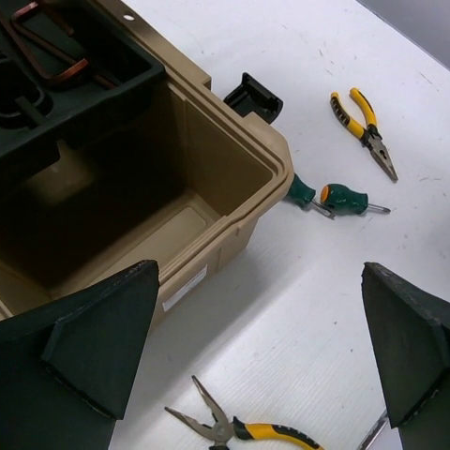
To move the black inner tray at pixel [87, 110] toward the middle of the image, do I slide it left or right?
right
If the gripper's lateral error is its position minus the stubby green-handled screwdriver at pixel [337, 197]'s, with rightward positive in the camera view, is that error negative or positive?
negative
